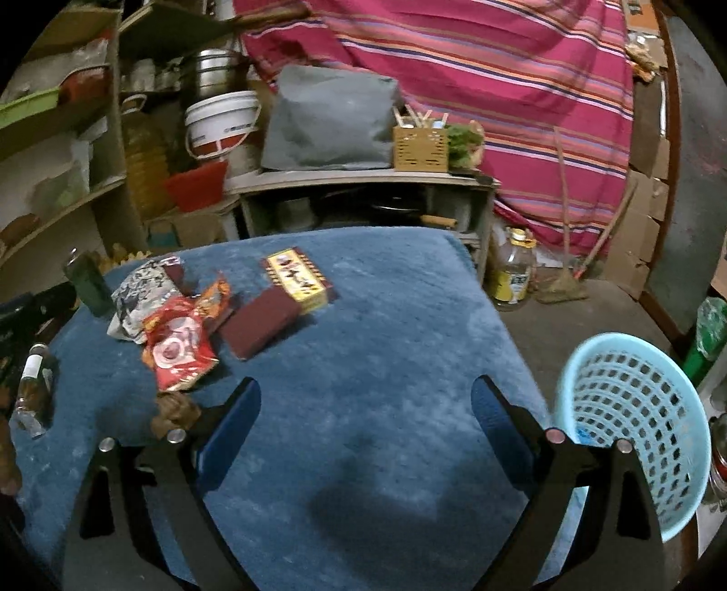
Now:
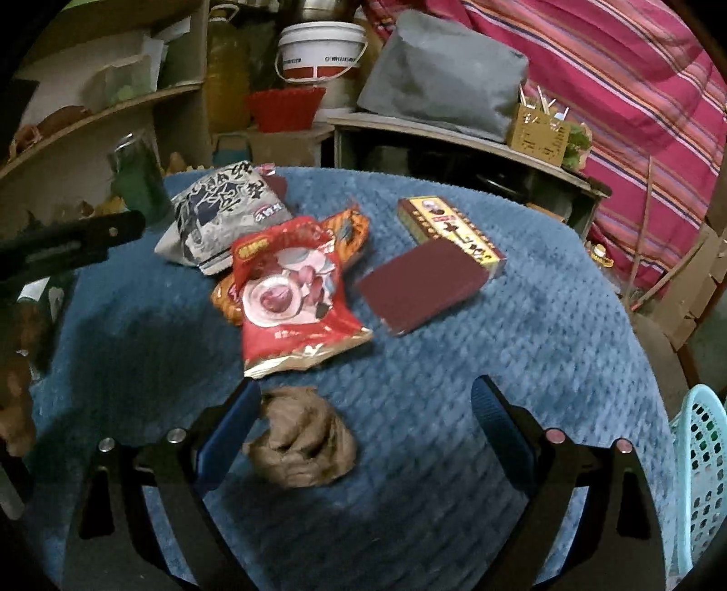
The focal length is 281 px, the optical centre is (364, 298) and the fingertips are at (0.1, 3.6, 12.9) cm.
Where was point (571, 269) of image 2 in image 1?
[411, 273]
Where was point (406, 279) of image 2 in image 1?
[246, 322]
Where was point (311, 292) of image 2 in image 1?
[189, 343]
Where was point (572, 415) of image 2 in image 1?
[376, 397]
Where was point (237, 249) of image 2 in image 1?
[144, 325]
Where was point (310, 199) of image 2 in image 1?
[204, 274]
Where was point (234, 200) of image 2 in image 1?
[147, 291]
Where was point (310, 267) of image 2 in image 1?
[187, 328]
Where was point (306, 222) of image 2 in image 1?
[179, 301]
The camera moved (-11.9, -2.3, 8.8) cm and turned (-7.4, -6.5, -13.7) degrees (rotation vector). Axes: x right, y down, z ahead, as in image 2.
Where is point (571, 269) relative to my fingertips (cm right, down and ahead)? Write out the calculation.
Match in image 1: (411, 273)
Lens distortion: too large to triangulate
Depth ≈ 25.0 cm
Right of the camera ≈ 23.1 cm
Down from the camera ≈ -3.2 cm
Offset = (right, down, depth) - fingertips = (23.1, -3.2, 25.0) - (0.1, 3.6, 12.9) = (23.0, -6.8, 12.1) cm
If I closed now, would that point be between the fingertips? no
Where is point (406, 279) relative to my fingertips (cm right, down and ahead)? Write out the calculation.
Match in image 1: (246, 322)
Lens distortion: too large to triangulate
Depth ≈ 19.6 cm
Right of the camera = (x - centre x) * depth / focal length = (406 - 364) * 19.6 / 281 = 2.9 cm
Down from the camera = (y - centre y) * depth / focal length = (279 - 298) * 19.6 / 281 = -1.3 cm
Offset = (right, down, depth) - fingertips = (2.9, -1.3, 19.6) - (0.1, 3.6, 12.9) = (2.8, -4.9, 6.7) cm
If I closed now, would that point be between the fingertips? no
